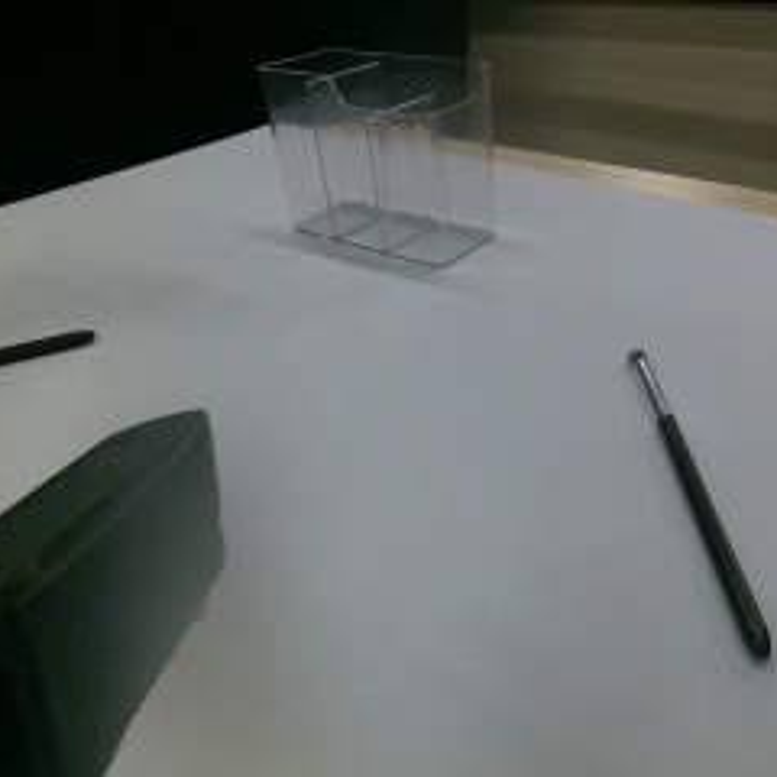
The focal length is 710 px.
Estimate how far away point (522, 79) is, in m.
1.665
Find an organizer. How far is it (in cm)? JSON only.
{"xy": [377, 114], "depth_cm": 36.7}
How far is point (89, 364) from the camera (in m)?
0.334
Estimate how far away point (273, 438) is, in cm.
28.0
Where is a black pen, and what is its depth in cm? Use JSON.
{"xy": [704, 509], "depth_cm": 22.8}
